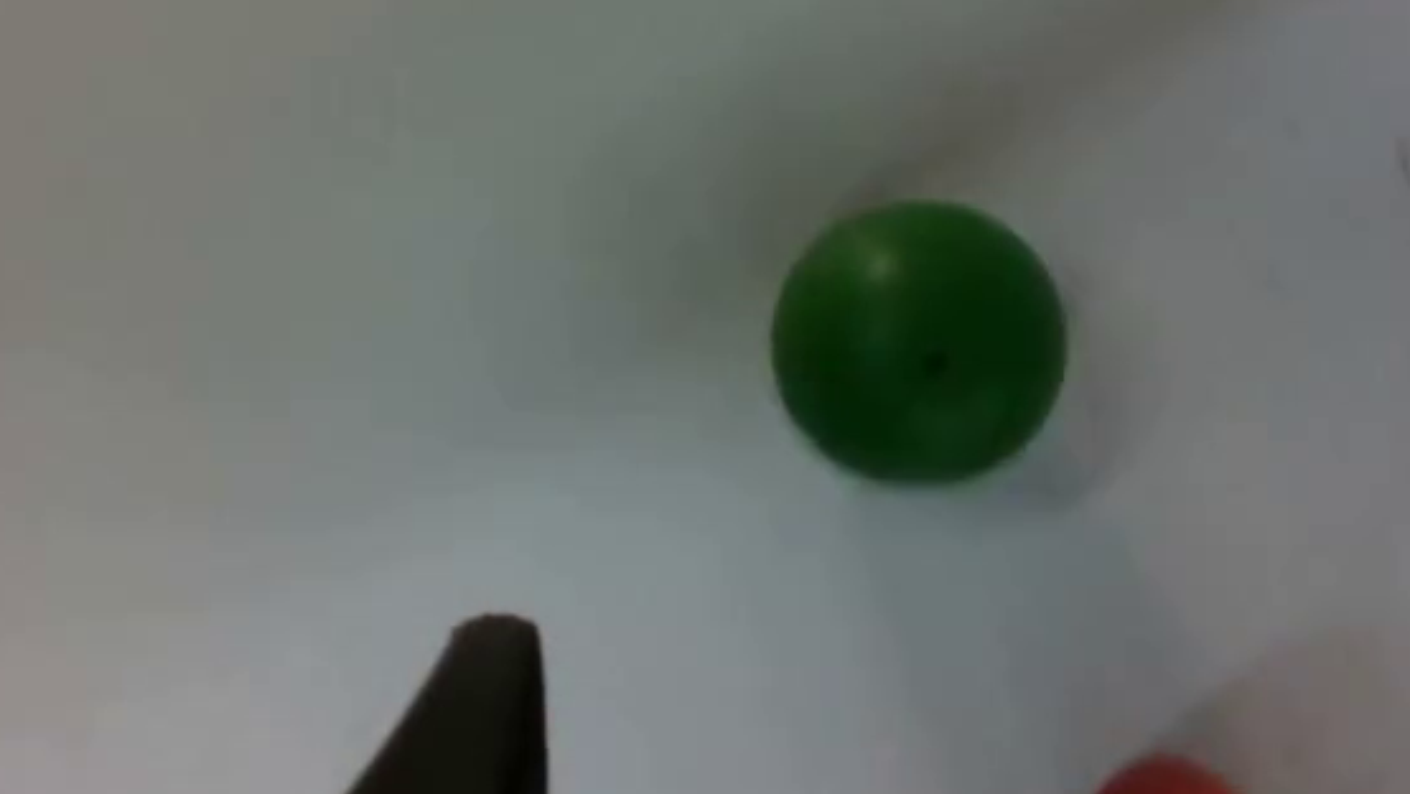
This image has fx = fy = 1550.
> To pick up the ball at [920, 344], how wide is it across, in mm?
It's about 42 millimeters across.
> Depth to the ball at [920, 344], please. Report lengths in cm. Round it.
About 22 centimeters from the camera.
